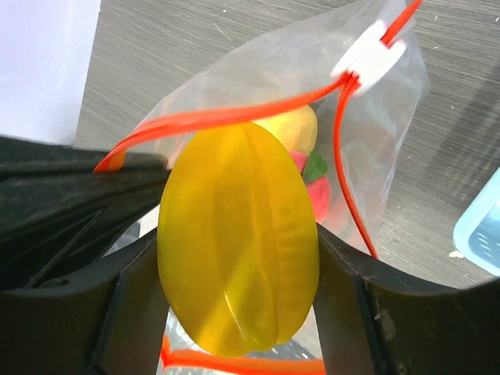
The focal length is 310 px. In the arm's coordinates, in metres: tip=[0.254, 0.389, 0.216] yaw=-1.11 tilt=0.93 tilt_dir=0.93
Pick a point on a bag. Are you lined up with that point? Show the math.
Bag: at (339, 167)
Where the gripper would land if it went straight down: (343, 195)
Error right in the picture ~ -0.005 m
Error up in the picture ~ 0.029 m
Picture right, in the arm's axes = (cos(yaw), sin(yaw)) = (cos(-1.11), sin(-1.11)) = (0.445, -0.896)
Picture up, in the arm's axes = (-sin(yaw), cos(yaw)) = (0.896, 0.445)
Move = error right * picture right + error up * picture up = -0.005 * (0.445, -0.896) + 0.029 * (0.896, 0.445) = (0.024, 0.017) m
New position = tip + move = (0.254, 0.389) + (0.024, 0.017) = (0.278, 0.406) m
Length of the move = sqrt(0.024**2 + 0.017**2) = 0.029 m
Lined up (within 0.02 m)? 0.029 >= 0.02, so no
